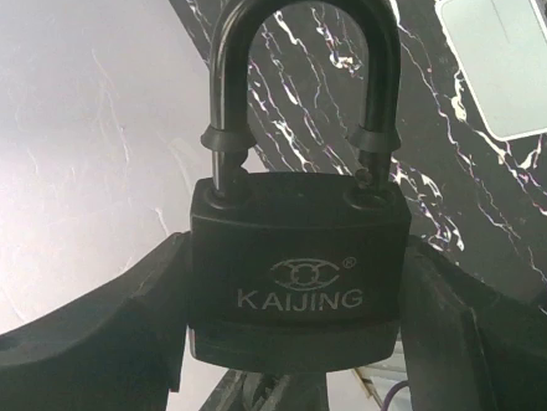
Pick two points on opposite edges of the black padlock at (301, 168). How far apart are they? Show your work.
Physical size ~ 4.2 cm
Endpoints: (213, 158), (389, 178)
Size in the image = sqrt((389 - 213)**2 + (178 - 158)**2) = 177 px
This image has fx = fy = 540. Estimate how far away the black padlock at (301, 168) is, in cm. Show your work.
Distance = focal length * physical size / size in the image = 540 * 4.2 / 177 = 12.8 cm
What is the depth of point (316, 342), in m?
0.136
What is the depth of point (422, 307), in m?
0.111
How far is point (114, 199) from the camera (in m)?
0.691
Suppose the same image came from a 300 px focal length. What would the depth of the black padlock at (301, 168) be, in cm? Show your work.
Distance = focal length * physical size / size in the image = 300 * 4.2 / 177 = 7.1 cm
